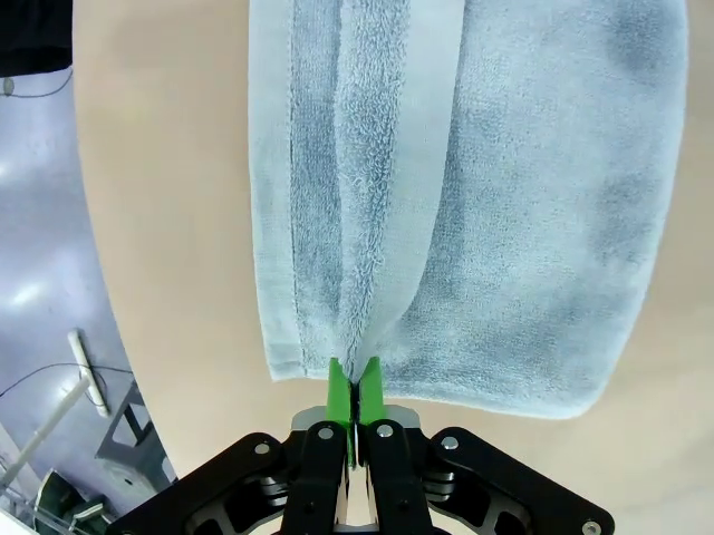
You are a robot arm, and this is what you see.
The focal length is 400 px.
Query: How far does the spot at pixel (x=409, y=216) lie from the point of view of this shot?
A) 76 millimeters
B) 146 millimeters
C) 21 millimeters
D) 40 millimeters
Result: B) 146 millimeters
Query: Need to know the nearer one: the spot at pixel (x=108, y=346) or the spot at pixel (x=107, y=480).
A) the spot at pixel (x=108, y=346)
B) the spot at pixel (x=107, y=480)
Result: A) the spot at pixel (x=108, y=346)
Query: What's the depth to the spot at pixel (x=656, y=376)?
A) 176 millimeters
B) 124 millimeters
Result: A) 176 millimeters
Query: How much distance separates the camera from the spot at pixel (x=312, y=213)?
A) 290 millimeters
B) 160 millimeters
Result: B) 160 millimeters
